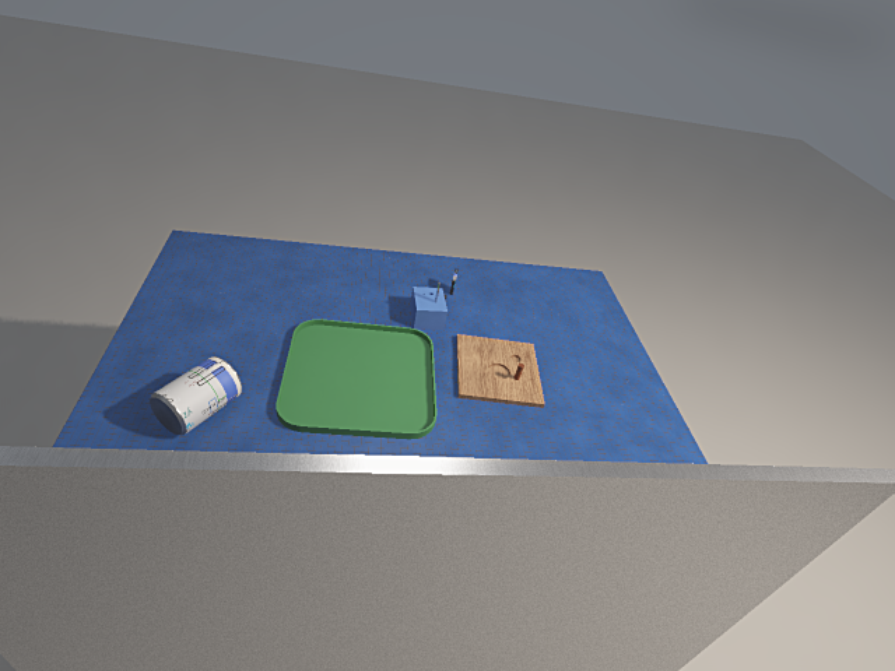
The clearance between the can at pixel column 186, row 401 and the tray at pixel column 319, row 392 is 5.6 centimetres.
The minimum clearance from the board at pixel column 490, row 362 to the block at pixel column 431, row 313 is 3.2 centimetres.
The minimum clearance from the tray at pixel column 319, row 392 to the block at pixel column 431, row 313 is 1.7 centimetres.
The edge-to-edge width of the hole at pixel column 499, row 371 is 4.2 centimetres.
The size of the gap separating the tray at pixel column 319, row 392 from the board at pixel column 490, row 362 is 4.3 centimetres.
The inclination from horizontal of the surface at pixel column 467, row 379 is 0 deg.
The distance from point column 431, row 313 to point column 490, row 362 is 15.1 centimetres.
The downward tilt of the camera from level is 39 deg.
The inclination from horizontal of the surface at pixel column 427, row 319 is 90 deg.
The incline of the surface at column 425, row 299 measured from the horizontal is 0 deg.
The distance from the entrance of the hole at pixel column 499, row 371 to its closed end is 0.6 centimetres.
